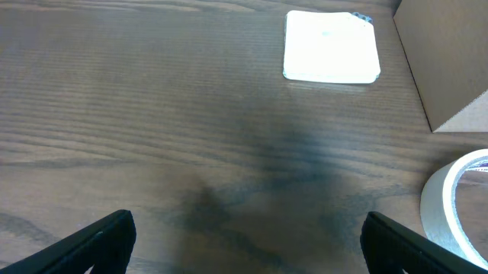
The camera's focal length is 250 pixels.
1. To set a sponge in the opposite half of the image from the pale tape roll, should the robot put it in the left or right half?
left
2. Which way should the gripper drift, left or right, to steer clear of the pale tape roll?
left
